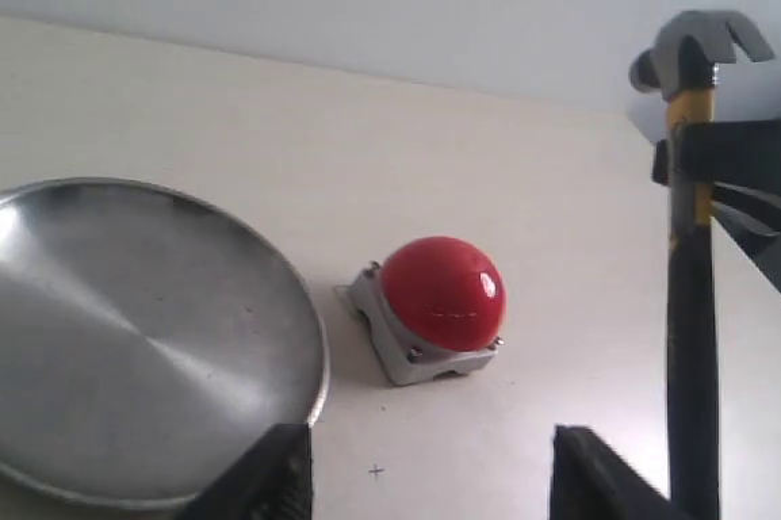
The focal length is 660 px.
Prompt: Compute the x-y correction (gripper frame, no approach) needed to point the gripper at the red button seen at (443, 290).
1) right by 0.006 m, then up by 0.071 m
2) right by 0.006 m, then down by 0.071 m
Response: 2

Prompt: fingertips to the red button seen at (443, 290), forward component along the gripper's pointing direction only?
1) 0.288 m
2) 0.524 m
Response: 1

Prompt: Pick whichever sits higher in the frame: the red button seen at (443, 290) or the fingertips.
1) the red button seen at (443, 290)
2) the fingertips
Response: 1

